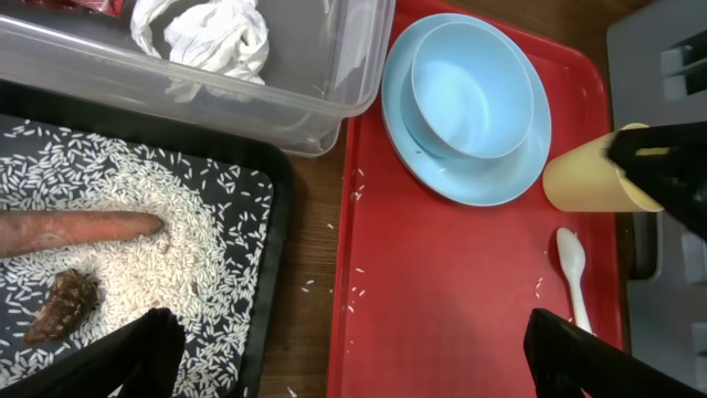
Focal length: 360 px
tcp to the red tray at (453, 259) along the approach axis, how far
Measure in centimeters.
About 19.4 centimeters.

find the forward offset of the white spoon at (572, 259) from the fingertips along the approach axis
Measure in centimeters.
Approx. 22.3 centimeters.

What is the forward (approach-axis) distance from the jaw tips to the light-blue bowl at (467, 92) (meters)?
Something like 0.291 meters.

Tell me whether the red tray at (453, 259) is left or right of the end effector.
Hmm, right.

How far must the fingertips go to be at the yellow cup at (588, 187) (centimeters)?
30.5 centimeters in a straight line.

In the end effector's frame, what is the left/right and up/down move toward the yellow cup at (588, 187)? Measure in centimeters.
It's 20.8 centimeters right and 5.6 centimeters down in the gripper's frame.

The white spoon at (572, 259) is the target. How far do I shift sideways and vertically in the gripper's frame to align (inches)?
You'd move 8.6 inches right and 5.4 inches down.

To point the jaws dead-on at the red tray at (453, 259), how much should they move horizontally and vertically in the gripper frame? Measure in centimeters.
The in-plane displacement from the gripper axis to the red tray at (453, 259) amounts to 8.9 centimeters right and 11.6 centimeters down.

